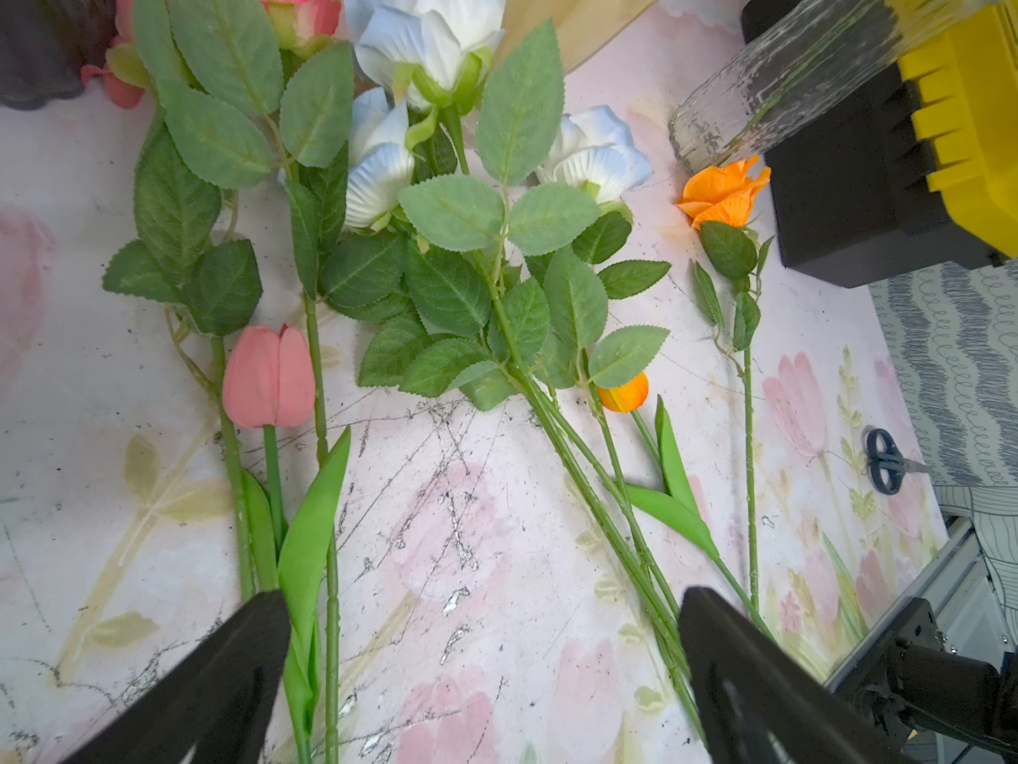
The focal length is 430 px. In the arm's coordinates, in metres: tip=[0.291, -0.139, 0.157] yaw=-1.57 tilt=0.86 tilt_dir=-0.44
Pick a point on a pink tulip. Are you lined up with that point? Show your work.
Pink tulip: pixel (269, 377)
Spot straight below the gripper: (359, 556)
Offset right in the image ~ -0.050 m
Offset up in the image ~ 0.070 m
Image right, in the arm's axes = (cos(yaw), sin(yaw)) = (cos(-1.57), sin(-1.57)) = (0.001, -1.000)
Image up, in the arm's axes = (-sin(yaw), cos(yaw)) = (1.000, 0.001)
Move = offset right * image right + offset up * image up = -0.050 * (0.001, -1.000) + 0.070 * (1.000, 0.001) = (0.070, 0.050) m
Goal = tip + move = (0.291, -0.139) + (0.070, 0.050) = (0.361, -0.089) m
Length of the move = sqrt(0.070**2 + 0.050**2) = 0.086 m
Lined up (within 0.02 m)? 0.086 >= 0.02, so no
